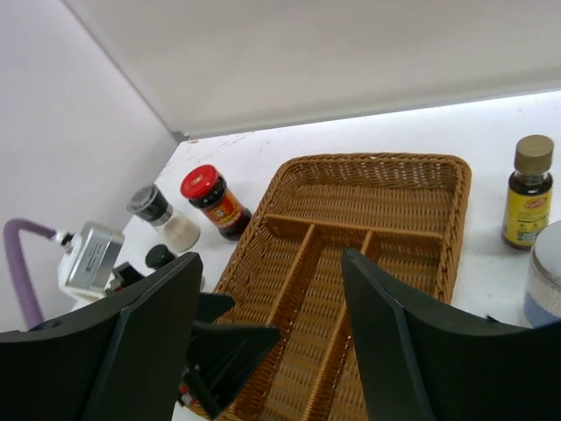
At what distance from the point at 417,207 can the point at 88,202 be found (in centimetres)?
71.1

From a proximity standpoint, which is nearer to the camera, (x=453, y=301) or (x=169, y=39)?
(x=453, y=301)

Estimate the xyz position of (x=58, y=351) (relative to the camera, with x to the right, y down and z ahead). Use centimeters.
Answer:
(-3.7, 2.3, 5.6)

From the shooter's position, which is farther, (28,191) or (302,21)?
(28,191)

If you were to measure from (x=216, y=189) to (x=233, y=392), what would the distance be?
1.066 ft

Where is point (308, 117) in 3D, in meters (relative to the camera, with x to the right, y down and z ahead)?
(0.061, -0.216, 0.781)

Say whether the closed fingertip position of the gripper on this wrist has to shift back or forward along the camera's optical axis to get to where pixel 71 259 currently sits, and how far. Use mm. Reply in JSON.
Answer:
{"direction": "forward", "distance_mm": 80}

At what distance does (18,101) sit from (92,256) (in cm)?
64.0

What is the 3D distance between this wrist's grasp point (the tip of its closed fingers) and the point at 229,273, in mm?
359

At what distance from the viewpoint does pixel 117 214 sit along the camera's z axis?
0.858 m

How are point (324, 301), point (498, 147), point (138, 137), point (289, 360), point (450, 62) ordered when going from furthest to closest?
point (138, 137) → point (450, 62) → point (498, 147) → point (324, 301) → point (289, 360)

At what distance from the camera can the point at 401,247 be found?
1.436ft

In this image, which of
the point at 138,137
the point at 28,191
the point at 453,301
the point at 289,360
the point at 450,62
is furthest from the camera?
the point at 138,137

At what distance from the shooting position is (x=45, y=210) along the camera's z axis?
2.345 feet

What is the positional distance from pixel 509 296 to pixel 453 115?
326 mm

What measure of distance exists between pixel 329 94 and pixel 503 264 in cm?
46.5

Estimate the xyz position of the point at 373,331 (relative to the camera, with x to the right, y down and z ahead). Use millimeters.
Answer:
(26, 34, 97)

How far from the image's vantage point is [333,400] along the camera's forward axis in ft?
1.251

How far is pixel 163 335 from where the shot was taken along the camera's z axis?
102 mm

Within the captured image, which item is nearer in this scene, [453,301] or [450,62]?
[453,301]

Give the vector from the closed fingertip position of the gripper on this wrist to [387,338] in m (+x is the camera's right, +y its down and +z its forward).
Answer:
(0.031, 0.012, -0.065)

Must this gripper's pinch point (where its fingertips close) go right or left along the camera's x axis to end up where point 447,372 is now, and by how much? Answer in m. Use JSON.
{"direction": "right", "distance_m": 0.031}

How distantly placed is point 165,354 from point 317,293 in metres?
0.384

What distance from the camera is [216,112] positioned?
0.873 metres

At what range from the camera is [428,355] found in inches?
2.40

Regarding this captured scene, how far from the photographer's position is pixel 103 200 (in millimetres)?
826

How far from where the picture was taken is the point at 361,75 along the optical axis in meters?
0.652
